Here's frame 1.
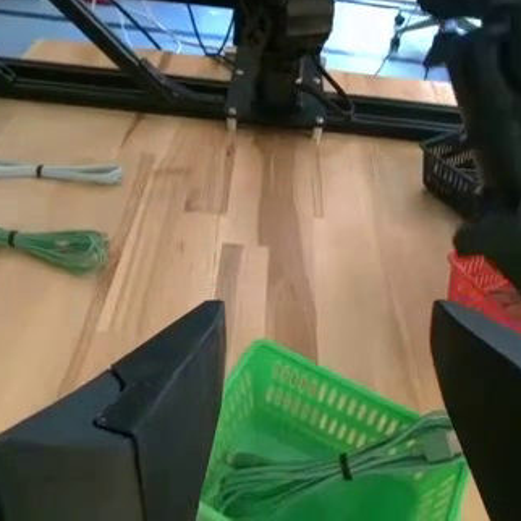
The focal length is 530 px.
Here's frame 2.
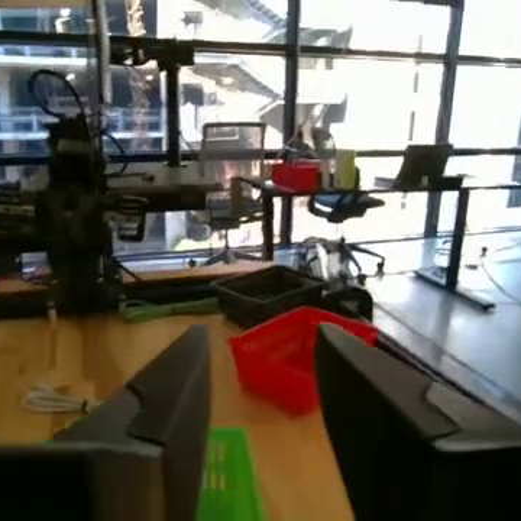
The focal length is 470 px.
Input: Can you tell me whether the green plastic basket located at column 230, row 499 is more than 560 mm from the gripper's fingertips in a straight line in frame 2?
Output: No
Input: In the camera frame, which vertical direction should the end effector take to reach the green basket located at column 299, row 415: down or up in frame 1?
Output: Down
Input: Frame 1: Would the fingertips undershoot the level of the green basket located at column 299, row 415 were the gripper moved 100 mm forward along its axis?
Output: Yes
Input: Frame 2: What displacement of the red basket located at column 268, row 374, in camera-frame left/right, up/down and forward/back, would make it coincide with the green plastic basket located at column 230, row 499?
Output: Left: 42 mm, down: 64 mm and back: 138 mm
